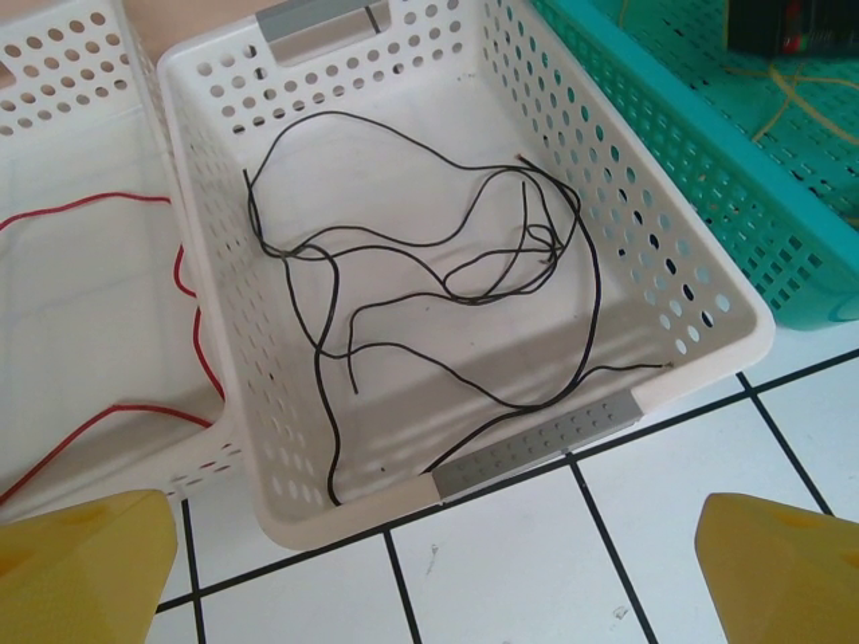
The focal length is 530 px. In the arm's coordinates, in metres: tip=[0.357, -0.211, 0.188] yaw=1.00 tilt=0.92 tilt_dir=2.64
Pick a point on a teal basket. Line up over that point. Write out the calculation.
Teal basket: at (776, 197)
Where the gripper would land: (465, 561)
Offset right in the image ≈ 0.125 m
Offset up in the image ≈ 0.122 m
Image right, in the arm's axes = (cos(yaw), sin(yaw)) = (cos(1.00), sin(1.00)) = (0.540, 0.841)
Image up, in the arm's axes = (-sin(yaw), cos(yaw)) = (-0.841, 0.540)
Move = offset right · image right + offset up · image up = 0.125 · (0.540, 0.841) + 0.122 · (-0.841, 0.540) = (-0.035, 0.171) m
Goal = tip + move = (0.357, -0.211) + (-0.035, 0.171) = (0.322, -0.040) m
Length of the move = √((-0.035)² + 0.171²) = 0.175 m
Lined up already (within 0.02 m)? 0.175 ≥ 0.02, so no
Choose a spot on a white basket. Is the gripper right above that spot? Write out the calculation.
White basket: at (475, 79)
Where the gripper would land: (465, 561)
Offset right in the image ≈ 0.016 m
Offset up in the image ≈ 0.314 m
Image right, in the arm's axes = (cos(yaw), sin(yaw)) = (cos(1.00), sin(1.00)) = (0.540, 0.841)
Image up, in the arm's axes = (-sin(yaw), cos(yaw)) = (-0.841, 0.540)
Move = offset right · image right + offset up · image up = 0.016 · (0.540, 0.841) + 0.314 · (-0.841, 0.540) = (-0.255, 0.183) m
Goal = tip + move = (0.357, -0.211) + (-0.255, 0.183) = (0.102, -0.028) m
Length of the move = √((-0.255)² + 0.183²) = 0.314 m
Lined up (within 0.02 m)? 0.314 ≥ 0.02, so no
